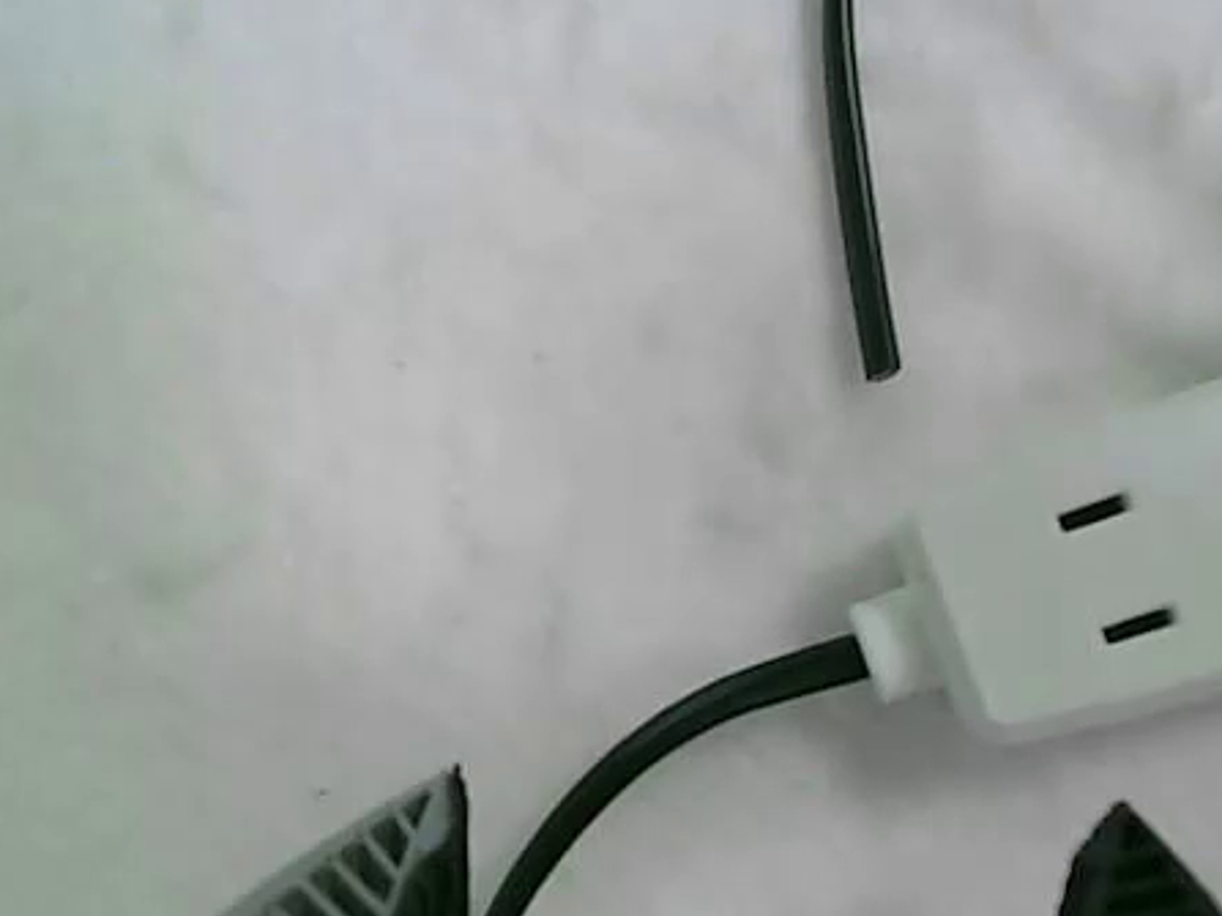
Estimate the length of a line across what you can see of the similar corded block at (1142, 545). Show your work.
Real span ~ 2.9 cm
Endpoints: (1104, 413), (1187, 699)
Span in the image = sqrt((1187 - 1104)**2 + (699 - 413)**2) = 298 px
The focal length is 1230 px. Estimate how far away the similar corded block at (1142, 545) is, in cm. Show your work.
Distance = focal length * real span / span in the image = 1230 * 2.9 / 298 = 12.0 cm
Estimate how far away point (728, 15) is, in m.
0.15
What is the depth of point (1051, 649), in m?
0.12
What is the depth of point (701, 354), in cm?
14.7
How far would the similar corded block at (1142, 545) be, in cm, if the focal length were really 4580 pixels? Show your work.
Distance = focal length * real span / span in the image = 4580 * 2.9 / 298 = 44.6 cm
